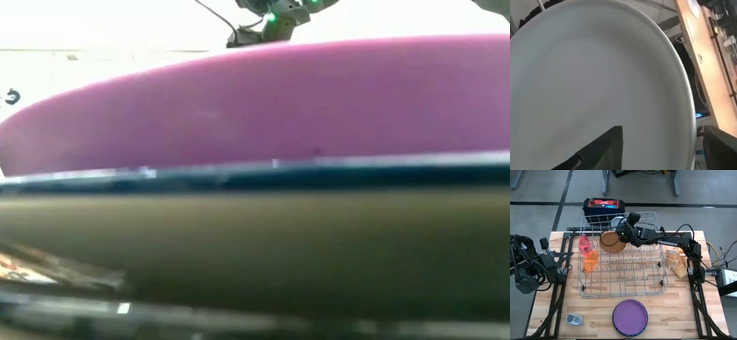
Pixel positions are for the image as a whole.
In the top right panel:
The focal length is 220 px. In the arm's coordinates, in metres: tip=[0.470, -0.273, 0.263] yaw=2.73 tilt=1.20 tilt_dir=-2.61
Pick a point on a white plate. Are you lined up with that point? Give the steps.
White plate: at (589, 99)
Where the gripper would land if lowered vertically: (552, 160)
Offset right in the image ≈ -0.004 m
Offset up in the image ≈ 0.037 m
Image right, in the arm's axes = (cos(yaw), sin(yaw)) = (cos(2.73), sin(2.73)) = (-0.916, 0.400)
Image up, in the arm's axes = (-sin(yaw), cos(yaw)) = (-0.400, -0.916)
Move = offset right × image right + offset up × image up = -0.004 × (-0.916, 0.400) + 0.037 × (-0.400, -0.916) = (-0.011, -0.035) m
Goal = tip + move = (0.470, -0.273) + (-0.011, -0.035) = (0.459, -0.308) m
Length of the move = √((-0.011)² + (-0.035)²) = 0.037 m
Lined up (within 0.02 m)? 0.037 ≥ 0.02, so no
